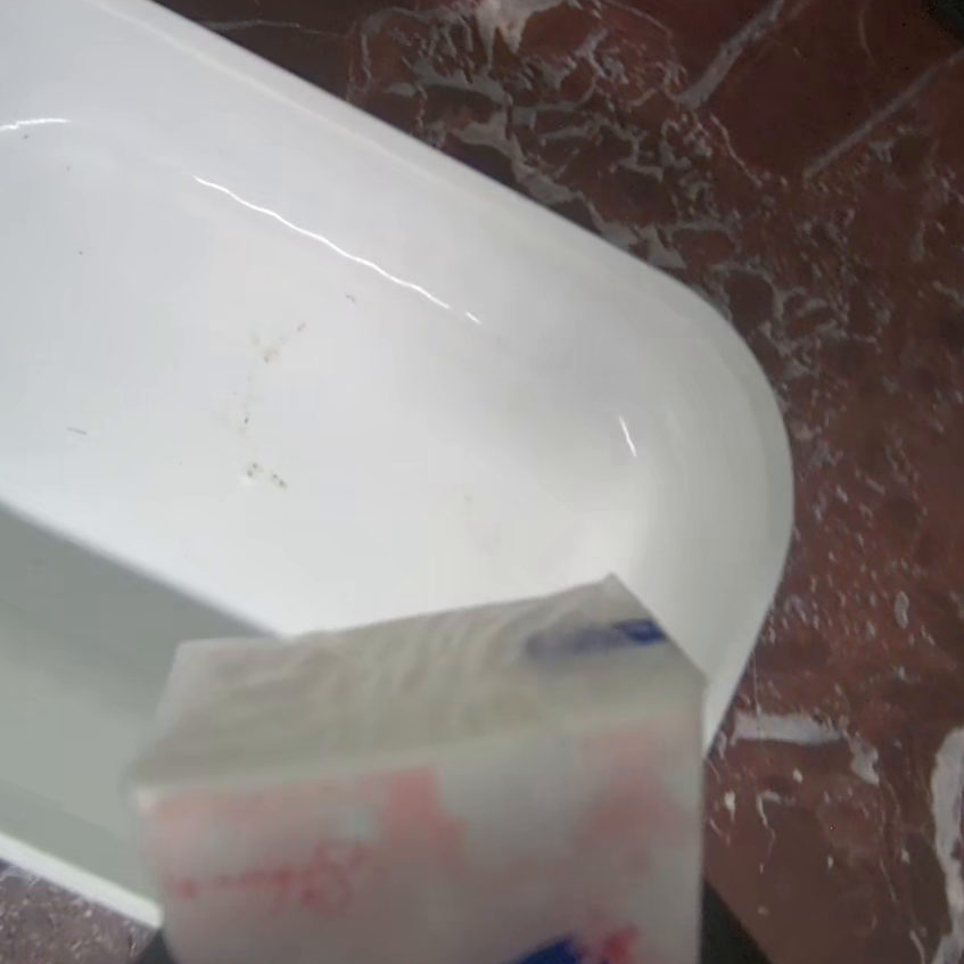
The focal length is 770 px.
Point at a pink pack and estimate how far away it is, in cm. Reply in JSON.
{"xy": [422, 794], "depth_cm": 6.3}
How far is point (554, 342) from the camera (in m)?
0.215
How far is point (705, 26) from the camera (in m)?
0.225
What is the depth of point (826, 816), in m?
0.239
